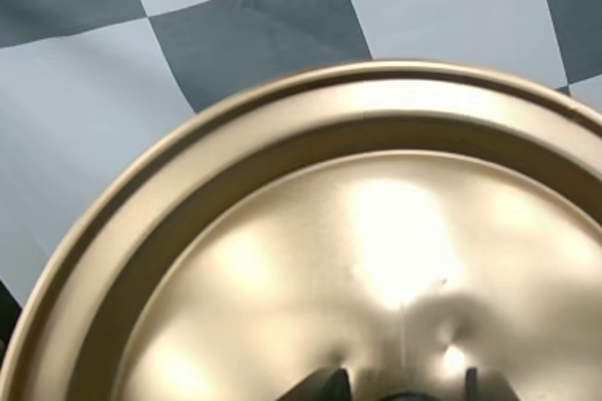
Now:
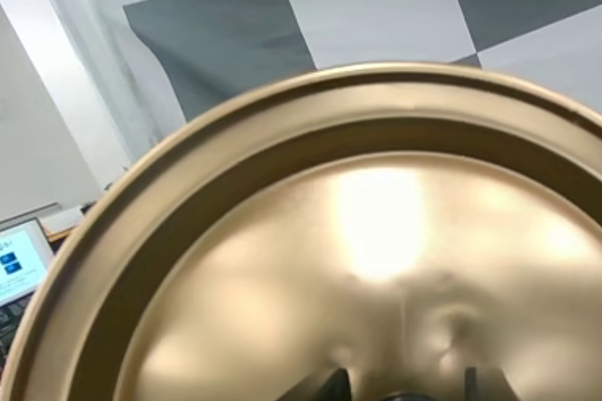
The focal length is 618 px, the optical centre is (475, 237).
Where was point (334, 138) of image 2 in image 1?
moved
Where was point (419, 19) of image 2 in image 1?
out of view
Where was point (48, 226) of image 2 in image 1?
out of view
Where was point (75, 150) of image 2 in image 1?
out of view
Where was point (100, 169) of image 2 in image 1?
out of view
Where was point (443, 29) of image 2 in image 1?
out of view
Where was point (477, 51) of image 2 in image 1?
out of view
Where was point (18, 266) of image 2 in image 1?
out of view
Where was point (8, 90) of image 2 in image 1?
out of view
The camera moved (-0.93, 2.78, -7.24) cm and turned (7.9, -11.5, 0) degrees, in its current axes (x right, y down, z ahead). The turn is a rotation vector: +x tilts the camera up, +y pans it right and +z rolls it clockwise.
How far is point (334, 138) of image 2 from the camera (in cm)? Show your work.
In image 1: it moved, so can't triangulate
Depth ~ 15.4 cm
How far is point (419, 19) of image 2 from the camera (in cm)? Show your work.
In image 1: out of view, so can't triangulate
Depth ~ 60.9 cm
